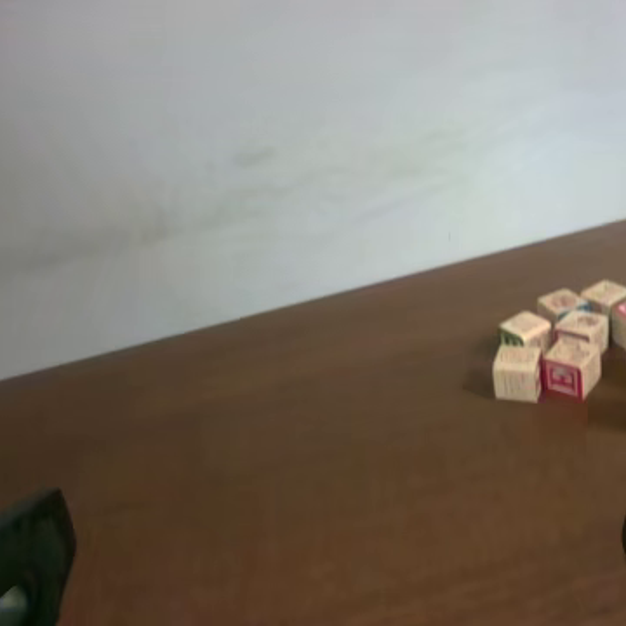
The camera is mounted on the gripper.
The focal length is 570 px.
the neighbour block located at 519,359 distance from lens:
41.2 centimeters
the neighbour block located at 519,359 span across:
3.3 centimeters
